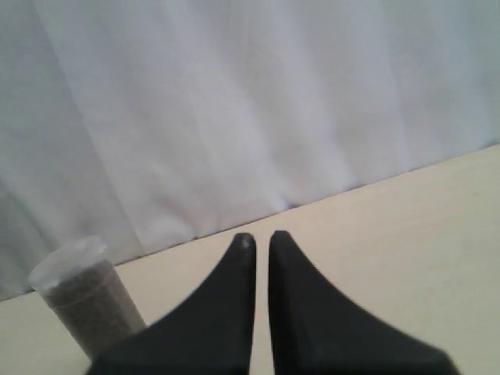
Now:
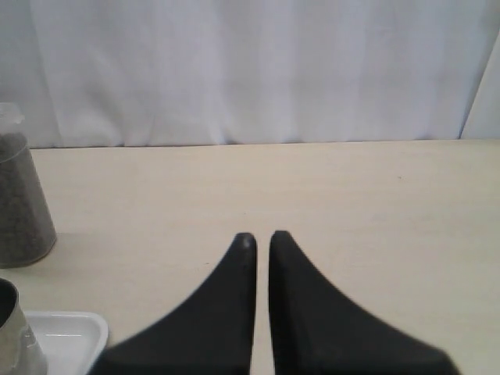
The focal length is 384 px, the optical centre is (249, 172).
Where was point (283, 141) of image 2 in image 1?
[343, 190]
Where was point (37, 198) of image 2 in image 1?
[132, 313]
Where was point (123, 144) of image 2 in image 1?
[196, 236]
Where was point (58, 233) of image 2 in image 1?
hidden
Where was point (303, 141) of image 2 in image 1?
[363, 183]
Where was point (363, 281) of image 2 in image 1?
[470, 319]
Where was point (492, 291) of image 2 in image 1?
out of view
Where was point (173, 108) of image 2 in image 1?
[230, 192]
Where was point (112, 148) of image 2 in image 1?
[188, 243]
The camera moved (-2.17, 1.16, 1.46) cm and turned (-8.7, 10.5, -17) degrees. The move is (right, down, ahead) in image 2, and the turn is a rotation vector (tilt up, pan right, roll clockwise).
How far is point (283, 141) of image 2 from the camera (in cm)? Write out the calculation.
Same point in image 1: (343, 190)
Lens distortion: small
Without the rotation = (343, 190) rotated by (8.7, -10.5, 17) degrees = (271, 148)
Disparity in x = 271 - 283 = -12 px
Pixels from centre = 271 - 249 = 22 px
Depth = (focal length × move right - pixels from centre × move ahead) / disparity = (384 × (-2.17) - 22 × 1.46) / (-12) = (-833.28 - 32.12) / (-12) = -865.4 / (-12) = 72.1 cm
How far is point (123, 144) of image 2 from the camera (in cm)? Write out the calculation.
Same point in image 1: (196, 236)
Lens distortion: small
Without the rotation = (196, 236) rotated by (8.7, -10.5, 17) degrees = (115, 150)
Disparity in x = 115 - 123 = -8 px, too small to triangulate
Depth ≈ 73.8 cm
